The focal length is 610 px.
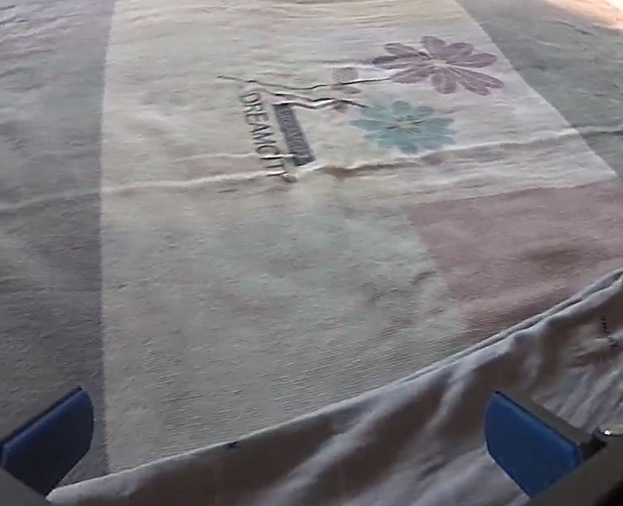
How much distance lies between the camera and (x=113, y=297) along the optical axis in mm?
282

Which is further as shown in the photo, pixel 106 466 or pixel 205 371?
pixel 205 371

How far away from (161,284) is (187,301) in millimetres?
17

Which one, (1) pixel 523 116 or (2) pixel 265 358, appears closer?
(2) pixel 265 358

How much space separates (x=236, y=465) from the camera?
0.717ft

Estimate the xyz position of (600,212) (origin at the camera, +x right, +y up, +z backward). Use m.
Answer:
(0.188, 0.026, -0.360)

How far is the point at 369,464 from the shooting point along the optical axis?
0.227 metres

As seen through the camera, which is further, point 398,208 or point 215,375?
point 398,208

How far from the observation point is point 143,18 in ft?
1.668

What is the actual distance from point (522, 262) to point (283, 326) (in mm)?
139

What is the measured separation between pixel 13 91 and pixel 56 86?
0.115 feet

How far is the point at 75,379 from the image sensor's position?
0.816ft

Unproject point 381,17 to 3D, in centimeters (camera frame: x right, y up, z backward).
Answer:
(6.8, 22.5, -54.3)

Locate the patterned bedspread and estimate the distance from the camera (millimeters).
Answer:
[136,108], 400 millimeters

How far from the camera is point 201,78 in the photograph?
0.436 meters

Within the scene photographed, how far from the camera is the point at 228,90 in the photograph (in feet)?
1.391

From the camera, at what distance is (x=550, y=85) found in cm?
47.5

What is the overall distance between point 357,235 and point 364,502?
15.2 centimetres
